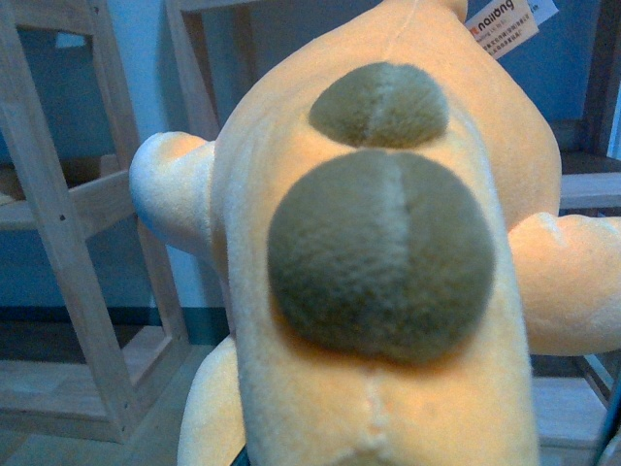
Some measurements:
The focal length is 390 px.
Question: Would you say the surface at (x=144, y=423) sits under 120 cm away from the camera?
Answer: Yes

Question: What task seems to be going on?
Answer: Handling a plush toy

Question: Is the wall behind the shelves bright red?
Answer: No, the wall is blue.

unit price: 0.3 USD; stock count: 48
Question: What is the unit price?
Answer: 0.3 USD

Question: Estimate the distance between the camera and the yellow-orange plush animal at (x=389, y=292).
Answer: Judging by eye, the yellow-orange plush animal at (x=389, y=292) is 4.8 cm from the camera.

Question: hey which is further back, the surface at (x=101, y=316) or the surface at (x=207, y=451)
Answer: When the surface at (x=101, y=316) and the surface at (x=207, y=451) are compared by camera distance, the farther is the surface at (x=101, y=316).

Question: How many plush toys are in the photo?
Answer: There is one plush toy.

